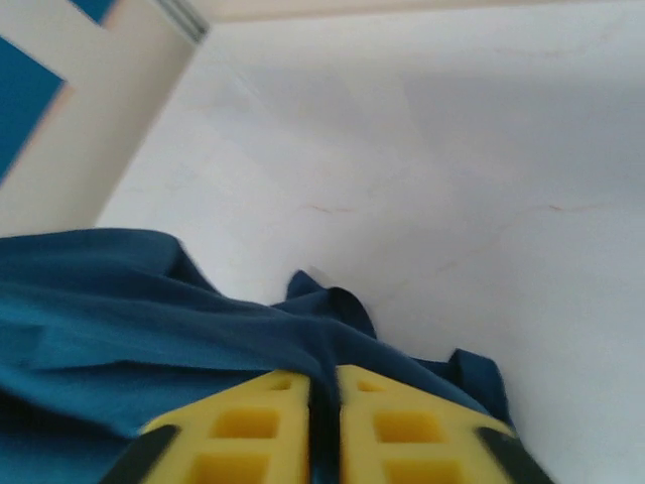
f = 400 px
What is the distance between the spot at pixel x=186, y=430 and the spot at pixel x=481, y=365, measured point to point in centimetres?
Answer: 29.7
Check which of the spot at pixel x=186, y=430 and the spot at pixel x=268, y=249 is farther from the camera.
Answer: spot at pixel x=268, y=249
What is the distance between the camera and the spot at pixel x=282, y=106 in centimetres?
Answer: 55.5
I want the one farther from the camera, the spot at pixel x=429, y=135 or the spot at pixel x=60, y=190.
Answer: spot at pixel x=60, y=190
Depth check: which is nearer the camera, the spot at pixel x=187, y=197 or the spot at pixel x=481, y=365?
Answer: spot at pixel x=481, y=365
